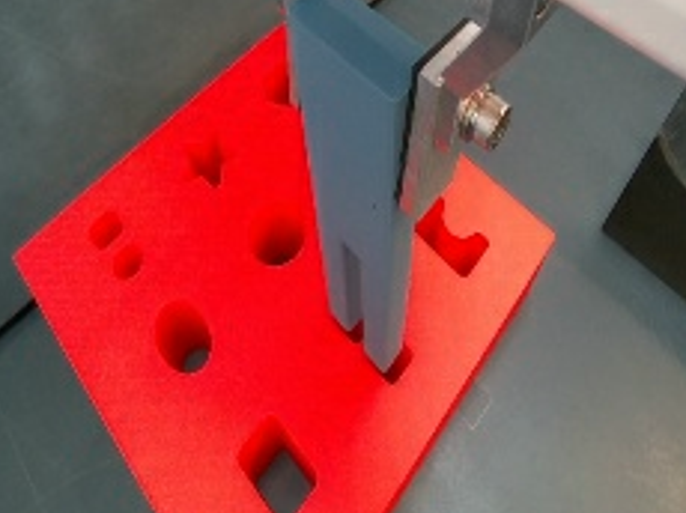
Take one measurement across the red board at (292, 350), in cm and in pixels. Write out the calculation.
Real size ~ 23.4 cm
Edges: (78, 198), (429, 447)
Apparent size = sqrt((429 - 78)**2 + (447 - 198)**2) = 430 px
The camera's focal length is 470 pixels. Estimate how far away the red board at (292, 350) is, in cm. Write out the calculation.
Depth = focal length * real size / apparent size = 470 * 23.4 / 430 = 25.6 cm
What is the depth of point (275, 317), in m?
0.25
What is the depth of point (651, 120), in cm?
37.4
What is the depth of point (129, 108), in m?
0.33
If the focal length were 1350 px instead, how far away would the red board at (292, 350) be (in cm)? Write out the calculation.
Depth = focal length * real size / apparent size = 1350 * 23.4 / 430 = 73.5 cm
